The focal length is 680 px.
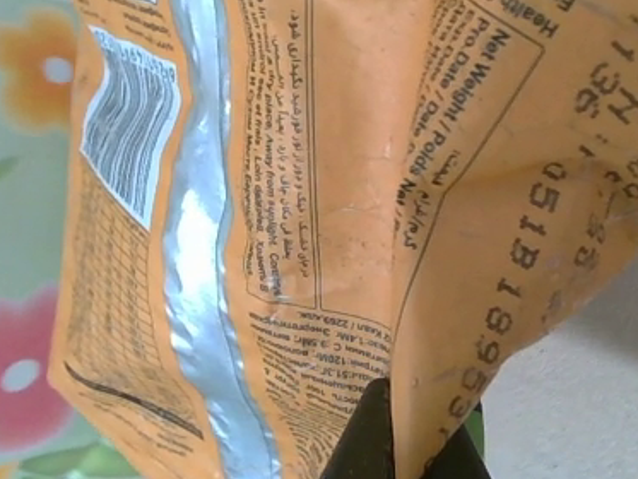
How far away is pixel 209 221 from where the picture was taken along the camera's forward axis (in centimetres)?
11.0

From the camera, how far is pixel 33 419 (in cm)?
25.8

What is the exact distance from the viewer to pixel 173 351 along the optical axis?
0.131m

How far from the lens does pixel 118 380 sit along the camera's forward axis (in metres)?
0.158

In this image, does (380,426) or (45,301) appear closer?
(380,426)

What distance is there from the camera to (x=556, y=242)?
0.068 meters

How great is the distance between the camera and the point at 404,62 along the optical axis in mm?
71

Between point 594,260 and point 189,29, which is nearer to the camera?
point 594,260

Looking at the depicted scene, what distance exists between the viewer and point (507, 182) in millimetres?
66

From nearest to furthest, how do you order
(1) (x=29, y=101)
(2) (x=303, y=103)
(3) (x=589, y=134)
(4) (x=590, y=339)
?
1. (3) (x=589, y=134)
2. (2) (x=303, y=103)
3. (4) (x=590, y=339)
4. (1) (x=29, y=101)

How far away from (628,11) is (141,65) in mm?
84

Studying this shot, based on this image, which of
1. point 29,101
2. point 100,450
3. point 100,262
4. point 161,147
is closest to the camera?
point 161,147

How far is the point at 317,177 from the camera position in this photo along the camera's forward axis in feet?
0.295

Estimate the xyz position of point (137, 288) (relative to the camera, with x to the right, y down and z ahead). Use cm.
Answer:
(-3.4, 0.9, 13.4)

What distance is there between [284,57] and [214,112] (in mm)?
20

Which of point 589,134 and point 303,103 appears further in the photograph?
point 303,103

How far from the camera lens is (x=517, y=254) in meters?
0.068

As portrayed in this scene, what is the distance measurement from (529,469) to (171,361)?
120 millimetres

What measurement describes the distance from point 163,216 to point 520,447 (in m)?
0.137

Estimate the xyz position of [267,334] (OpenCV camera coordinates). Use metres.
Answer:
(-0.008, 0.015, 0.109)

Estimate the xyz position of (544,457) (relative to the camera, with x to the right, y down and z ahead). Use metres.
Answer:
(0.066, 0.064, 0.195)

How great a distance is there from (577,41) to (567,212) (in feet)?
0.057

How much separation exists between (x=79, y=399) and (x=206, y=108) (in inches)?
4.07
